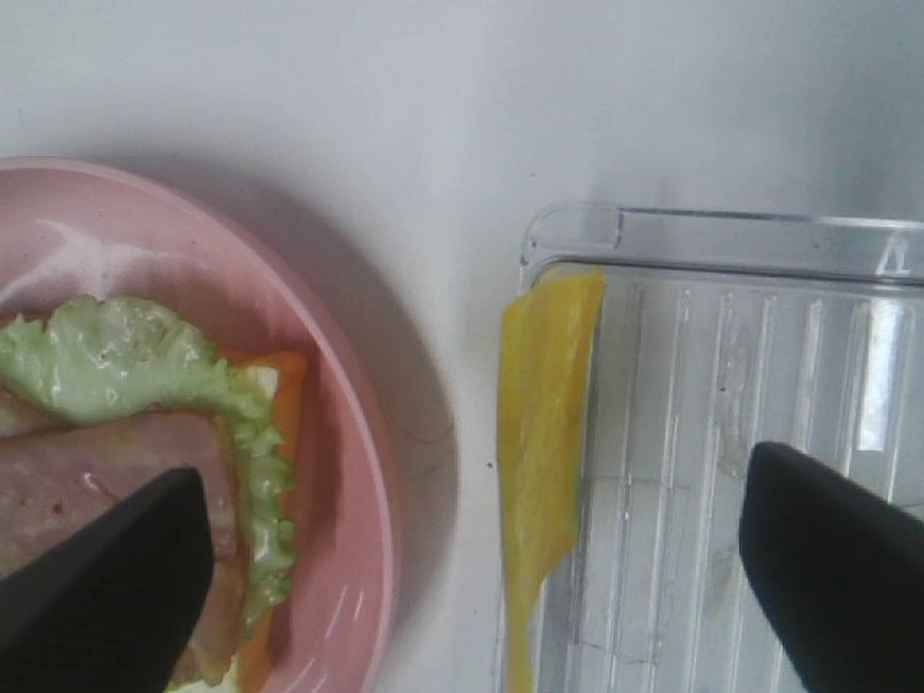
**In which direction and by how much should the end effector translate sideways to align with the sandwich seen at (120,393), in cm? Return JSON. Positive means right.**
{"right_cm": -9.4}

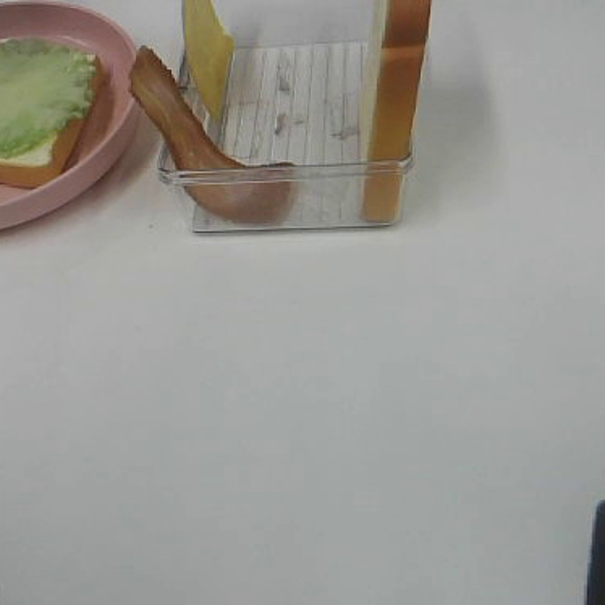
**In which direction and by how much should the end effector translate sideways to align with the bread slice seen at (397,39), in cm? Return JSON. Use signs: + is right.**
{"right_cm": 5.8}

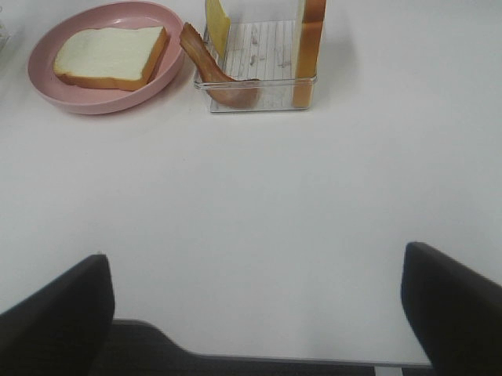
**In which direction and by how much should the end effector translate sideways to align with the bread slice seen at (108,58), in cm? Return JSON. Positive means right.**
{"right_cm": -16.8}

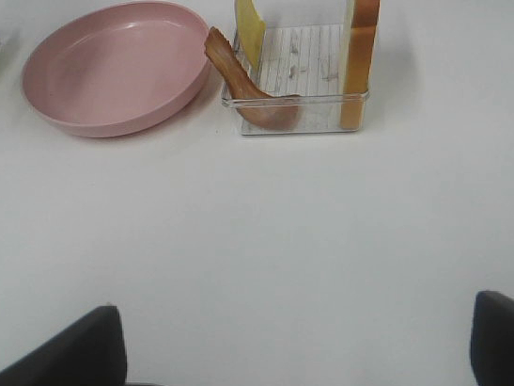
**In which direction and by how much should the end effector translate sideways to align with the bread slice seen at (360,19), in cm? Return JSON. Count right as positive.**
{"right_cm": 5.8}

